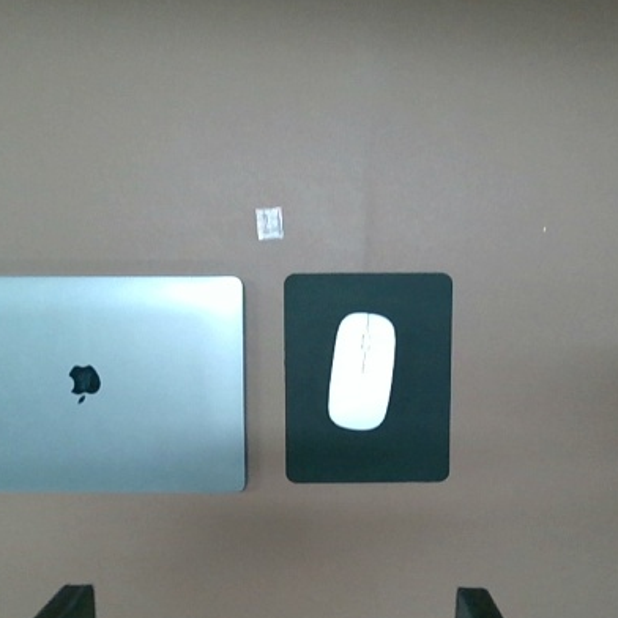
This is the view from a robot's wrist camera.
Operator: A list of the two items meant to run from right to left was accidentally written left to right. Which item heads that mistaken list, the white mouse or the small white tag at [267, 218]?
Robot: The small white tag
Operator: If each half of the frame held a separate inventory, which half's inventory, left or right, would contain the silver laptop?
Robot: Left
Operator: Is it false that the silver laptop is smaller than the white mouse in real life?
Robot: Yes
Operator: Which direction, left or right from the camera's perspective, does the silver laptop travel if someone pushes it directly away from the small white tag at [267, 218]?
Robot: Left
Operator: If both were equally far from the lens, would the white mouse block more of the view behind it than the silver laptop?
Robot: No
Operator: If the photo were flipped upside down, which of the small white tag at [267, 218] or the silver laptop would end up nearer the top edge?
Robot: The silver laptop
